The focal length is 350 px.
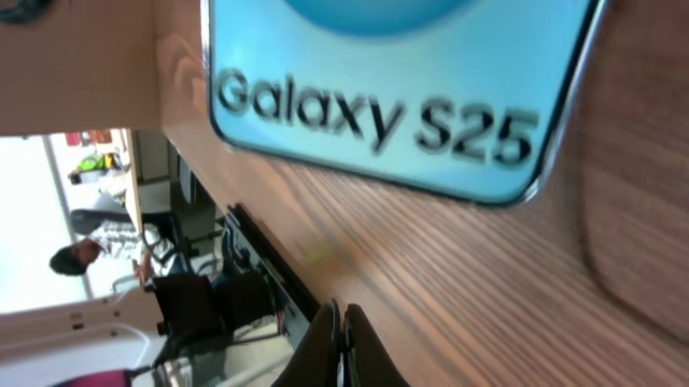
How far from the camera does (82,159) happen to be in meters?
2.00

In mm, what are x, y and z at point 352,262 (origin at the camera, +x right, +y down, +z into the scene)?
(11, 68, 339)

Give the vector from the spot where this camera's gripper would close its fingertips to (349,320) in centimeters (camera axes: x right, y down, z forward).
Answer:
(0.2, -0.5, -1.4)

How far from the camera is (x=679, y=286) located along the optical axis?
0.15m

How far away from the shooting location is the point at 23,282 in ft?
7.39

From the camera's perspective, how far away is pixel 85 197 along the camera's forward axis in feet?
7.01

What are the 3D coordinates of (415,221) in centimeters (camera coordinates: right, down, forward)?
(5.6, 2.2, 26.7)

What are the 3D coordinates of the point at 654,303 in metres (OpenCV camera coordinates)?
(0.148, 0.053, 0.164)

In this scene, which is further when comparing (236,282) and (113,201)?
(113,201)

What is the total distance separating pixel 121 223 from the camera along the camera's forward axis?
2.22m

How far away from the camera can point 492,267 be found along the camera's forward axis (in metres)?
0.23

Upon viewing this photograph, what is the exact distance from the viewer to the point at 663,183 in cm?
15.2

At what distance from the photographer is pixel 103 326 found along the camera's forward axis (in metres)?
0.30

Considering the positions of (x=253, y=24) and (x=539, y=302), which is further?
(x=539, y=302)

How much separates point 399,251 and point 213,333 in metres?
0.23

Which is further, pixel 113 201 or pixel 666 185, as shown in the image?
pixel 113 201

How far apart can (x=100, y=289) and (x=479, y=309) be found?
291.2 cm

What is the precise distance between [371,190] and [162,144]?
2.25 meters

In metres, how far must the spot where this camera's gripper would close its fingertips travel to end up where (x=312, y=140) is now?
0.05

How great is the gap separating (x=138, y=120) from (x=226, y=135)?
81.4 cm

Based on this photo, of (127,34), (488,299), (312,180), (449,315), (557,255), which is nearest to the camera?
(557,255)

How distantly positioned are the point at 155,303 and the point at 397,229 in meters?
0.25

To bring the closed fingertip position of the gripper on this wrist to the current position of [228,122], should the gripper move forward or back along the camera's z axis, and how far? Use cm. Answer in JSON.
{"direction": "back", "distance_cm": 1.7}

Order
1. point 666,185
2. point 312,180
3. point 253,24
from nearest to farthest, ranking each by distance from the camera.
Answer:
1. point 253,24
2. point 666,185
3. point 312,180

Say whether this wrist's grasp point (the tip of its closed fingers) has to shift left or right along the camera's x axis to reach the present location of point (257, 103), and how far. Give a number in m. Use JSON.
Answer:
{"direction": "left", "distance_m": 0.017}

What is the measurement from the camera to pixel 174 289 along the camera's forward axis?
1.204ft

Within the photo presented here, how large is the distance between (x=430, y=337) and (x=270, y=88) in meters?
0.27
